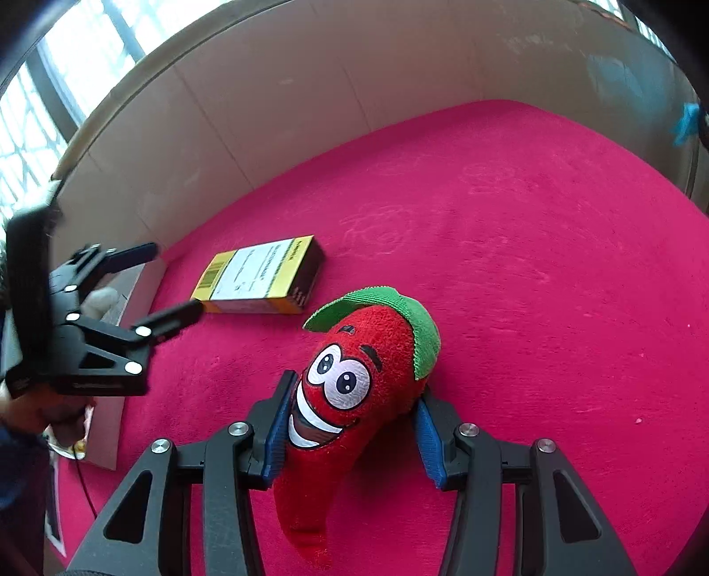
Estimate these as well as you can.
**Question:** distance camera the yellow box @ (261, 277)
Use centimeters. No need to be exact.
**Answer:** approx. 19 cm

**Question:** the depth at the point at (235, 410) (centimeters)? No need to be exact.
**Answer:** approx. 16 cm

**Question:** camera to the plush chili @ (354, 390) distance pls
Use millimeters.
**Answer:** approx. 84 mm

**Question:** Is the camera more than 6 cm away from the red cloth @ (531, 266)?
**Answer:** yes

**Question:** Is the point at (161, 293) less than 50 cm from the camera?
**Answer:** yes

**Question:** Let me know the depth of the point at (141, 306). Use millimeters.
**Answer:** approx. 281 mm

